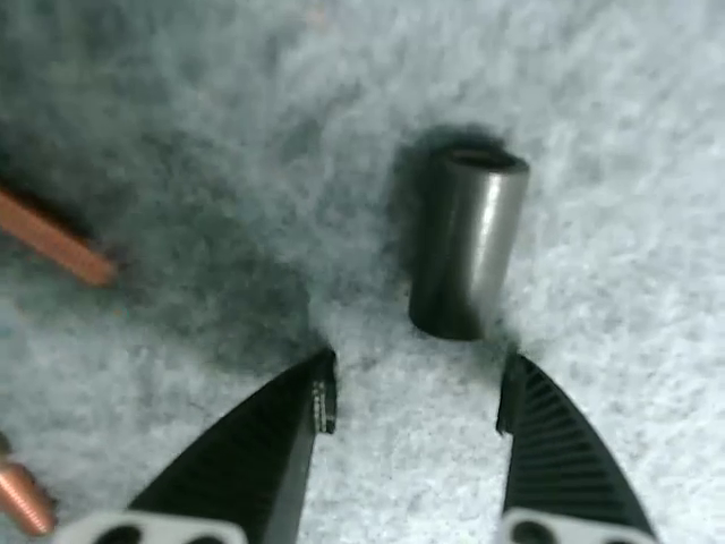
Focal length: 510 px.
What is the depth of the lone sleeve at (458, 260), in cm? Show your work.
Actual size ≈ 4.0 cm
Edges: (441, 336), (484, 147)
Apparent size = √((484 − 441)² + (336 − 147)²) = 194 px
Depth = focal length × actual size ÷ apparent size = 510 × 4.0 ÷ 194 = 10.5 cm
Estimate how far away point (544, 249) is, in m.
0.112
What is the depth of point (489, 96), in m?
0.098
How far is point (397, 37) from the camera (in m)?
0.094
